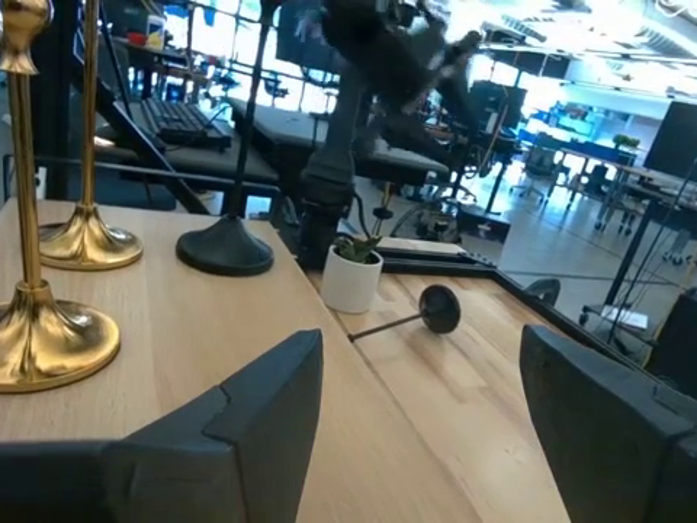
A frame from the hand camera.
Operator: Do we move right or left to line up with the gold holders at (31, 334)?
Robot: left
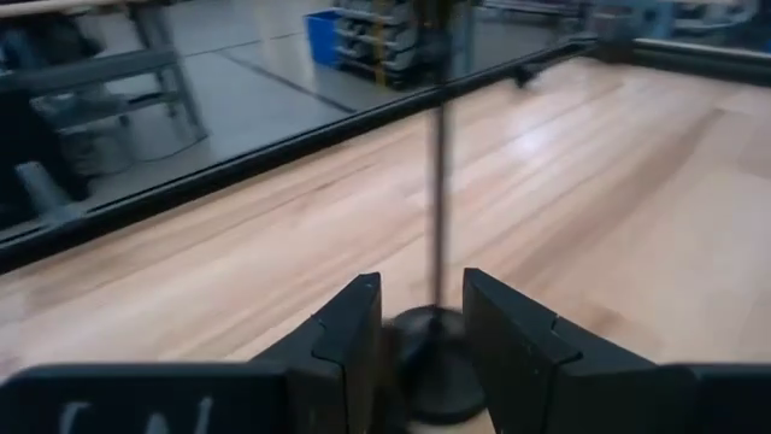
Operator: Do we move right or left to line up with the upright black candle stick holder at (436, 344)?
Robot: right
